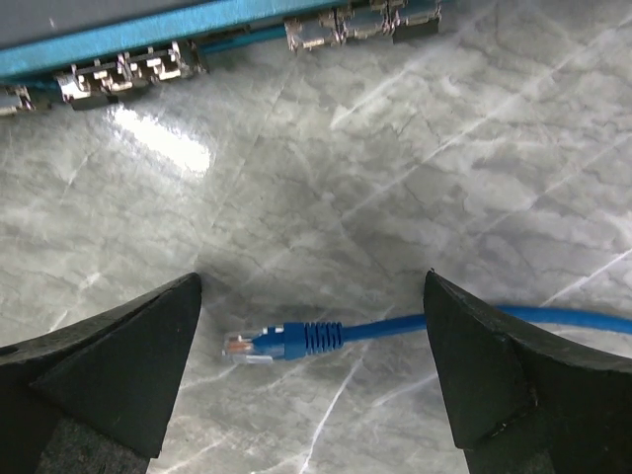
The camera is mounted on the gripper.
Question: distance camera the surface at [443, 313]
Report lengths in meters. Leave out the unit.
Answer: 0.124

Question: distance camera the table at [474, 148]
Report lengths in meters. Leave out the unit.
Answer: 0.134

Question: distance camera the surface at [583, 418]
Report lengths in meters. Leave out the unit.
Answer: 0.057

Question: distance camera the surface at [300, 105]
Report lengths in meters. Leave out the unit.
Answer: 0.131

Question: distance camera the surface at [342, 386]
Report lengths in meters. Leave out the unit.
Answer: 0.166

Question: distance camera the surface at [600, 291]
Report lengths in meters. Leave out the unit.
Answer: 0.151

